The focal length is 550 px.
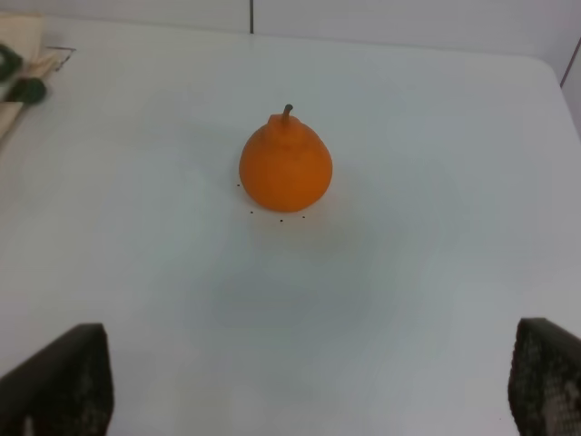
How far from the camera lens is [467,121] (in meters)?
0.592

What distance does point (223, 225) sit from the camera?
48.8cm

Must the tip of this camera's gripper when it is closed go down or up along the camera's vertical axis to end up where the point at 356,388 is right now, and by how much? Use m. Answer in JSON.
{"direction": "down", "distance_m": 0.090}

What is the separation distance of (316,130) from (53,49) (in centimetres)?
33.6

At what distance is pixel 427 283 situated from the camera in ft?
1.488

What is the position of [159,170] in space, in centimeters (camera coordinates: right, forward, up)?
(-12.7, 53.0, 4.6)

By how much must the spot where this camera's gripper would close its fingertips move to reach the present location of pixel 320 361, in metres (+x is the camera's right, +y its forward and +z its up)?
(0.018, 0.285, -0.075)

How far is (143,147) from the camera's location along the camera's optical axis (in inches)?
21.68

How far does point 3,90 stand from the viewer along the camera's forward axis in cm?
54.6

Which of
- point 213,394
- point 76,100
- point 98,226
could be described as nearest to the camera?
point 213,394

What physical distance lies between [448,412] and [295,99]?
1.192 feet

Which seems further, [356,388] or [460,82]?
[460,82]

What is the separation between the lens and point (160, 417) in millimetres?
375

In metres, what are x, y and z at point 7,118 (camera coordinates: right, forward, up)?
(-0.275, 0.540, 0.097)

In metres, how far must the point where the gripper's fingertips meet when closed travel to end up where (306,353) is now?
0.297

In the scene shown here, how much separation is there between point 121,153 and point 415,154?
11.45 inches

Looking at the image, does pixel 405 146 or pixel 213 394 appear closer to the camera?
pixel 213 394

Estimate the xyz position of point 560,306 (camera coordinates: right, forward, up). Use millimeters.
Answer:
(213, 443, -70)

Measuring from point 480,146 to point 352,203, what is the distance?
158mm

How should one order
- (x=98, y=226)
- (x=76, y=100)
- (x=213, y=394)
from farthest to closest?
(x=76, y=100) > (x=98, y=226) > (x=213, y=394)

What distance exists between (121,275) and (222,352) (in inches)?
4.35

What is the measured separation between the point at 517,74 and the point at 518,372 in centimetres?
61.0

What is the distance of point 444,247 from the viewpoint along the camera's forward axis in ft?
1.572

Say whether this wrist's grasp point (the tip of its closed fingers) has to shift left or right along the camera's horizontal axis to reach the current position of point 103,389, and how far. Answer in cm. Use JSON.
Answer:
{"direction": "left", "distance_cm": 4.2}

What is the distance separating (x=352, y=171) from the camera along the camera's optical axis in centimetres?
53.8

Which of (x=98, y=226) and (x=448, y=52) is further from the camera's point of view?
(x=448, y=52)

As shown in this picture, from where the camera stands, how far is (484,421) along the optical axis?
1.248 feet
